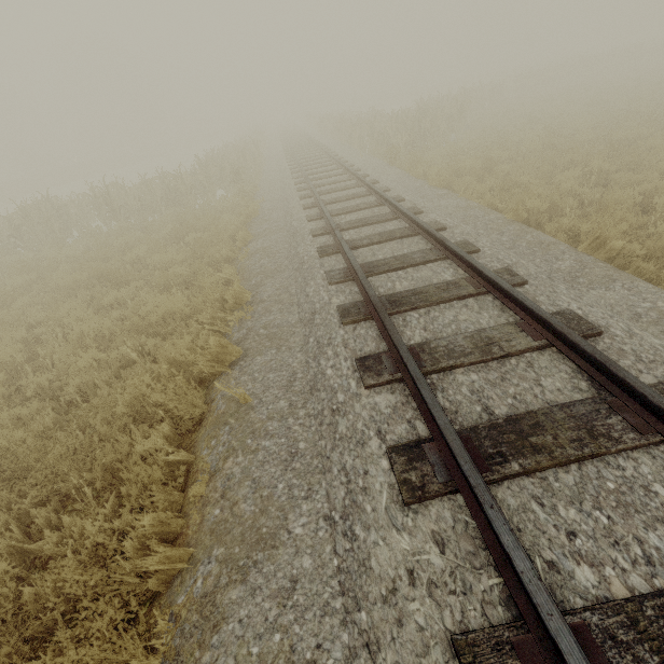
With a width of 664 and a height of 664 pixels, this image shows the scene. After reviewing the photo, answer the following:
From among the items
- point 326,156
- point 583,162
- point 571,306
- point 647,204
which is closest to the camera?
point 571,306

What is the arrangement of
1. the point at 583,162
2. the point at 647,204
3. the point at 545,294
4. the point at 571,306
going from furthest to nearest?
the point at 583,162 > the point at 647,204 > the point at 545,294 > the point at 571,306

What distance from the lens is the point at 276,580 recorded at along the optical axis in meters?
2.35

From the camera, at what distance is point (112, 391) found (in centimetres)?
482

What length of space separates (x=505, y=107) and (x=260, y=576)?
27.7m

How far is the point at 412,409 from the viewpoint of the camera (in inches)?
126

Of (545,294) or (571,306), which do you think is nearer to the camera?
(571,306)

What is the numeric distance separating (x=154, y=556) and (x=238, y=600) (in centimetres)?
85

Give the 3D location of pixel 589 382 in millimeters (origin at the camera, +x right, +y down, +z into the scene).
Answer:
(2295, 448, 3122)

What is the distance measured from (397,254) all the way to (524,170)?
6912mm

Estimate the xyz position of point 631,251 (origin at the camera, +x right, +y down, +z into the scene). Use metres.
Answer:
(4.53, -1.22, 5.31)

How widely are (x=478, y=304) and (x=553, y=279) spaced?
1256mm

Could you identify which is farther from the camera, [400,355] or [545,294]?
[545,294]

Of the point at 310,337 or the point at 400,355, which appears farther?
the point at 310,337

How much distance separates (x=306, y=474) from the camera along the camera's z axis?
2.98m

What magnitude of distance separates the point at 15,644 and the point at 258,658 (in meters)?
1.97

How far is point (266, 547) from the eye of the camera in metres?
2.54

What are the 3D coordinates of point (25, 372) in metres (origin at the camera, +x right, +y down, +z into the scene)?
(-5.03, 0.66, 5.57)

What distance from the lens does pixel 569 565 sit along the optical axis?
2.04 metres

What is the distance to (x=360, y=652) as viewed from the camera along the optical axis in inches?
77.2

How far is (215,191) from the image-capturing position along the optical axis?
49.8 ft
